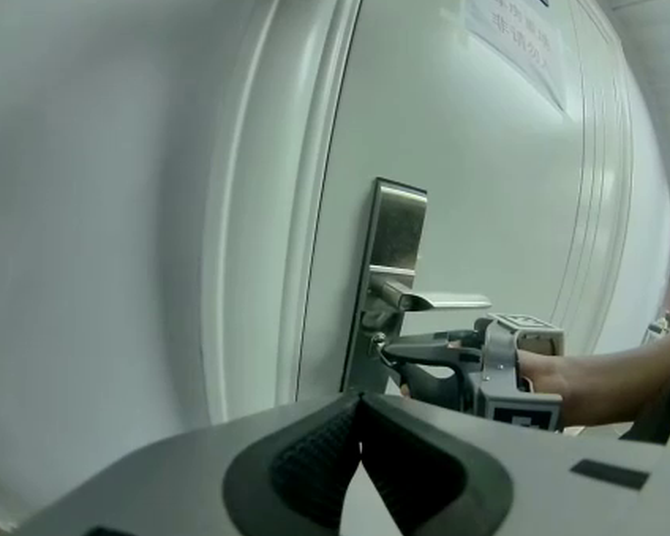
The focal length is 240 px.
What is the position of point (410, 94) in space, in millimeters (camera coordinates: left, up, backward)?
(-90, 221, -256)

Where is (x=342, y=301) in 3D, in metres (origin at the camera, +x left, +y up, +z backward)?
(-0.008, -0.040, -0.287)

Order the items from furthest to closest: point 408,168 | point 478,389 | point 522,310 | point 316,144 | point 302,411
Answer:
point 522,310 > point 408,168 > point 316,144 > point 478,389 > point 302,411

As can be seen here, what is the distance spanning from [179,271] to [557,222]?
0.635 metres

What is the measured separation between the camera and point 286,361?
28.4cm

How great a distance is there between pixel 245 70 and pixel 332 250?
0.211 metres

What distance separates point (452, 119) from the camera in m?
0.275

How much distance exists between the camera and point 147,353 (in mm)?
244

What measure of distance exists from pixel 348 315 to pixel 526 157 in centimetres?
40.1

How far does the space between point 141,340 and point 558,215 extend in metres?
0.725

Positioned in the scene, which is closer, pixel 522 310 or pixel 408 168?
pixel 408 168

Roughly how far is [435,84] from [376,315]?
1.043ft

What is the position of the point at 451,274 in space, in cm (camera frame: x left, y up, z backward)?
(-16.9, -0.8, -32.4)

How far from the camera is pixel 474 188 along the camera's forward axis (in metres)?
0.305

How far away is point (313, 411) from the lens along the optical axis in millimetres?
82

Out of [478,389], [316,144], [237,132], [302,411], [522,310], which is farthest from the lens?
[522,310]

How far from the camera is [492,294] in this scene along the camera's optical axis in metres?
0.355

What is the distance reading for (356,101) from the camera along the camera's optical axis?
244 millimetres

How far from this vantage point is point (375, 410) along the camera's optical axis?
86mm

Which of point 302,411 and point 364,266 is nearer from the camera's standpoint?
point 302,411

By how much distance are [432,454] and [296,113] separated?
0.279 m

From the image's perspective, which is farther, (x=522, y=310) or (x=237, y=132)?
(x=522, y=310)

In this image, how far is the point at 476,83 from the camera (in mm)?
271
